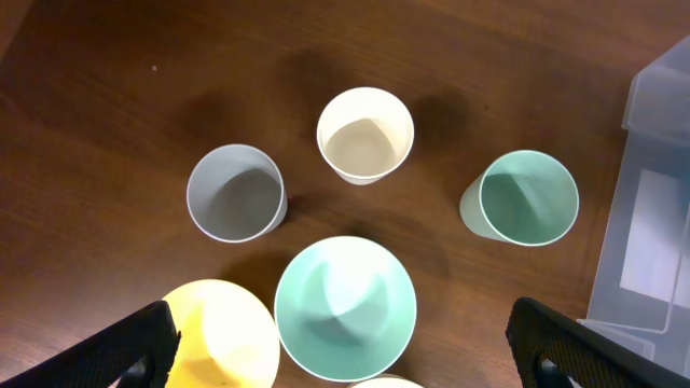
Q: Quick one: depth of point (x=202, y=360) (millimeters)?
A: Approx. 332 millimeters.
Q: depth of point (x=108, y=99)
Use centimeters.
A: Approx. 38.1 centimeters.
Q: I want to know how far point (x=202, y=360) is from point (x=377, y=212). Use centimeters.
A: Approx. 22.1 centimeters.
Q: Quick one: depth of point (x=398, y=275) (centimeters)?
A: Approx. 31.3 centimeters.
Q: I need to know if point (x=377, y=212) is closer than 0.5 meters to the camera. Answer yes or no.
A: Yes.
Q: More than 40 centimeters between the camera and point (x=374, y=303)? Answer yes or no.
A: No.
